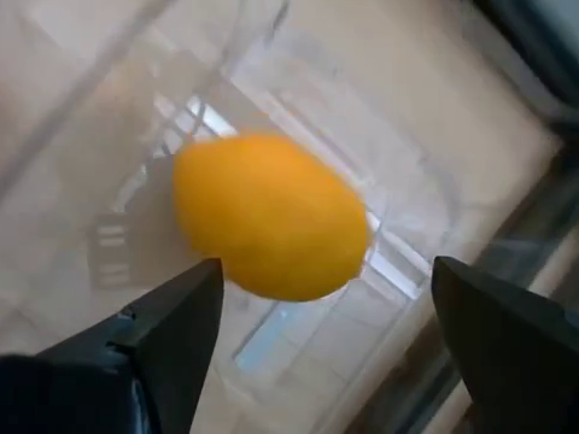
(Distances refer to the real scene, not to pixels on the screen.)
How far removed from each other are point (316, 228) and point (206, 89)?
87 millimetres

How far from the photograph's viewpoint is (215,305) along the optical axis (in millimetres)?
99

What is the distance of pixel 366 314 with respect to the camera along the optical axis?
193 mm

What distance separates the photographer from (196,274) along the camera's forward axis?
0.095 metres

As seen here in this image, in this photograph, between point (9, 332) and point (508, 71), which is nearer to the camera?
point (9, 332)

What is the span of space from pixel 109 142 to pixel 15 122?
3.6cm

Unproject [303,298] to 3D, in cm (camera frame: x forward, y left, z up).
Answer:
(14.0, -0.5, -2.9)

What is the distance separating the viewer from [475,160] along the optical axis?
8.07 inches

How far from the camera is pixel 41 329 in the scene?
15.9 cm

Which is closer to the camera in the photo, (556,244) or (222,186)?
(222,186)

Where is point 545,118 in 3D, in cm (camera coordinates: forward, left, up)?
(21.6, -14.2, 5.4)

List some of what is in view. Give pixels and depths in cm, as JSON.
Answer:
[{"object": "orange-yellow fruit", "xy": [269, 217], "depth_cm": 12.3}]

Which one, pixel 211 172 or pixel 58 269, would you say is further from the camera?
pixel 58 269

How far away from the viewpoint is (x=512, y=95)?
21.0cm

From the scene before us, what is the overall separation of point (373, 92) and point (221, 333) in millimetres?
135

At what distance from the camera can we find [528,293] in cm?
8.1

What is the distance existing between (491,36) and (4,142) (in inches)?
9.15

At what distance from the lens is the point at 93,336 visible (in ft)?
0.215
